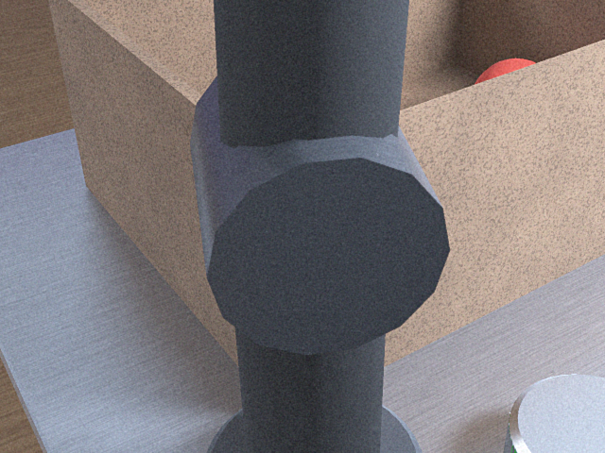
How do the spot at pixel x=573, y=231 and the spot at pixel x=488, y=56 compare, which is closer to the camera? the spot at pixel x=573, y=231
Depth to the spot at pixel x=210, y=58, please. 0.694 metres
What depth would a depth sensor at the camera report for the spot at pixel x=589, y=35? 0.706 metres
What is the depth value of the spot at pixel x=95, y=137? 0.622 metres
